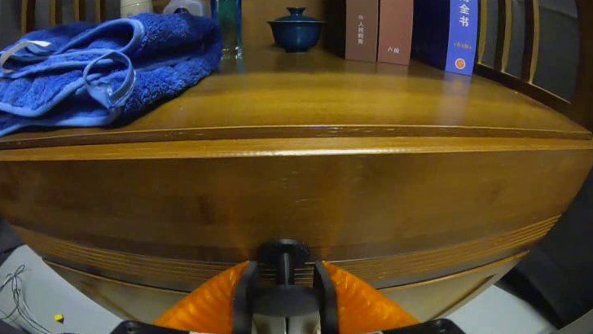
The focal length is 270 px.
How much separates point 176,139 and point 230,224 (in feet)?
0.175

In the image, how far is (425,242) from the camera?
0.474ft

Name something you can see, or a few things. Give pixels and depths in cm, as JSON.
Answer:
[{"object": "wooden cabinet", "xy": [283, 200], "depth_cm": 11.8}, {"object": "dark drawer knob", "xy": [284, 254], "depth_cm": 12.9}]

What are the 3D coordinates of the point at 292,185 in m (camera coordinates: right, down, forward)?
(-0.002, 0.009, 0.113)

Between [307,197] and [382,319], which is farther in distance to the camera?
[307,197]

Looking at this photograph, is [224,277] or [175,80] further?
[175,80]

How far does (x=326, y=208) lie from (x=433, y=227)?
70 mm

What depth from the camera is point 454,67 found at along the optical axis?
0.268 m

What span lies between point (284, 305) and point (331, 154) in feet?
0.258

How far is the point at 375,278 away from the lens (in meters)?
0.150

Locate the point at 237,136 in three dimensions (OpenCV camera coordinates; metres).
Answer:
(-0.026, -0.015, 0.115)

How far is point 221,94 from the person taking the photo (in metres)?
0.157

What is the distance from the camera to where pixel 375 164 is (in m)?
0.109

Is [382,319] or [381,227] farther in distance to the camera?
[381,227]

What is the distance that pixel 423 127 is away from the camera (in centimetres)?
11.8

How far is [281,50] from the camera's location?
35.7 cm

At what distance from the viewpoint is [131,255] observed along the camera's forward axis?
140 mm

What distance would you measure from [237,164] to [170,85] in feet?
0.303
